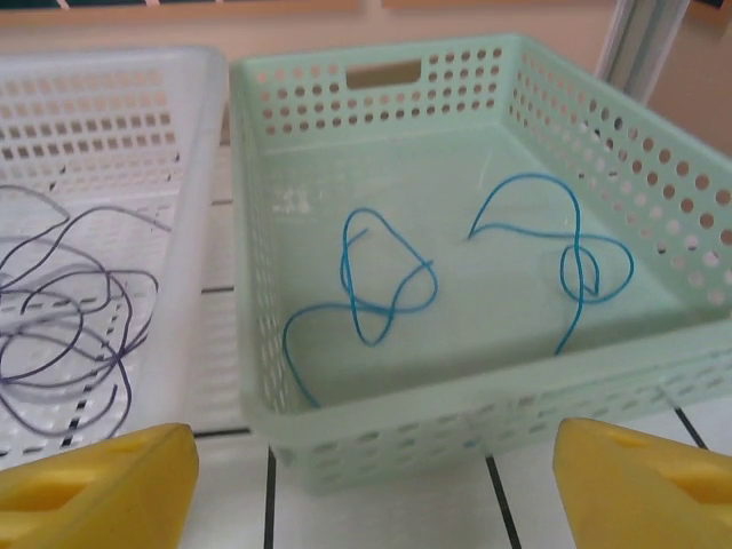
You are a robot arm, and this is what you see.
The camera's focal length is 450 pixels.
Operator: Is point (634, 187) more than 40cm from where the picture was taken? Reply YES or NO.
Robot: NO
